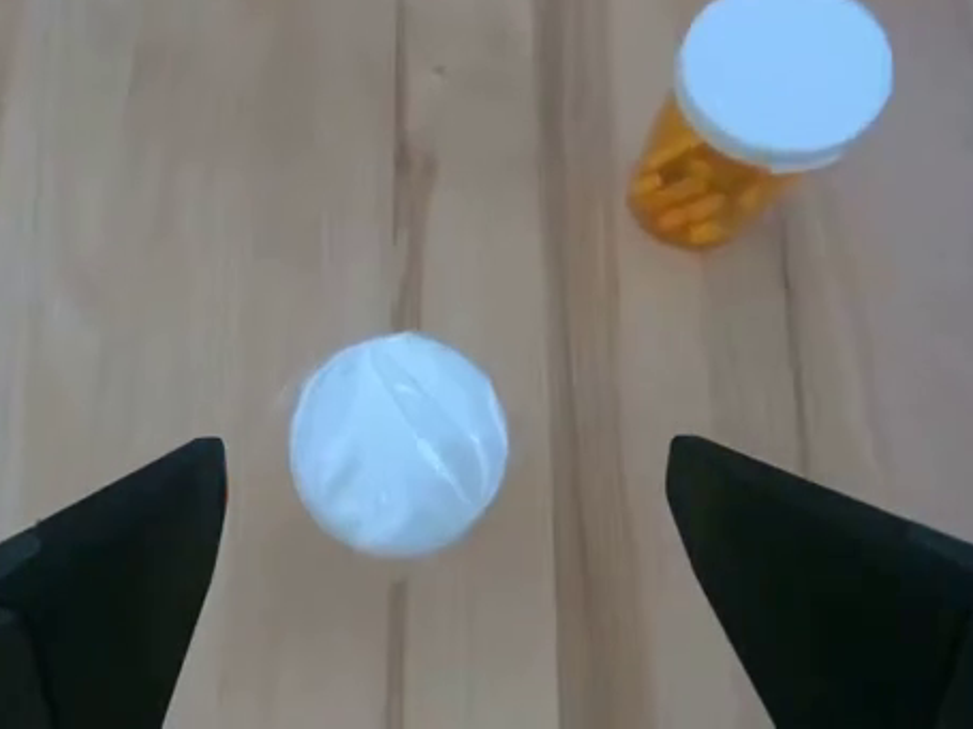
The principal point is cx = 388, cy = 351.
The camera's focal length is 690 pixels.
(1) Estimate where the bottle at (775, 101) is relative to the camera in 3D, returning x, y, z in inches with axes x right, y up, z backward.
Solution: 3.3, 2.2, -5.9
